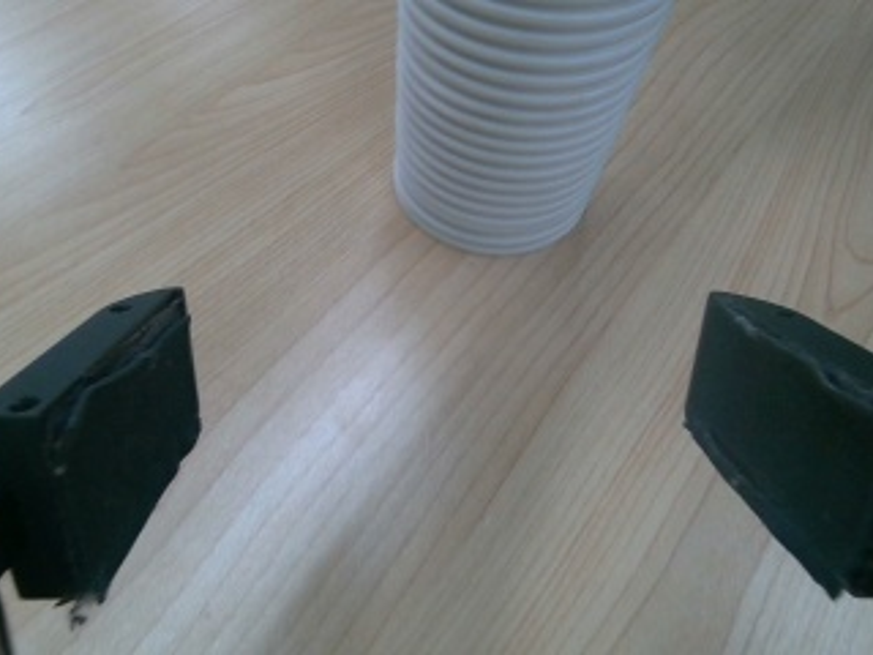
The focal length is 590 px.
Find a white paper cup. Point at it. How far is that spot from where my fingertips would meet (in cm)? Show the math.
Where the fingertips would meet: at (459, 338), depth ≈ 11.2 cm
White paper cup: at (519, 72), depth ≈ 15.2 cm
Forward = object depth - fingertip depth = 15.2 - 11.2 = 4.0 cm
Right of the fingertips ≈ 1.9 cm
Down from the fingertips ≈ -6.8 cm
Distance = √(forward² + right² + down²) = √(4.0² + 1.9² + (-6.8)²) = 8.1 cm
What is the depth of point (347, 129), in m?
0.235
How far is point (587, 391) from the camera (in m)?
0.180
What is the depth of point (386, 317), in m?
0.191
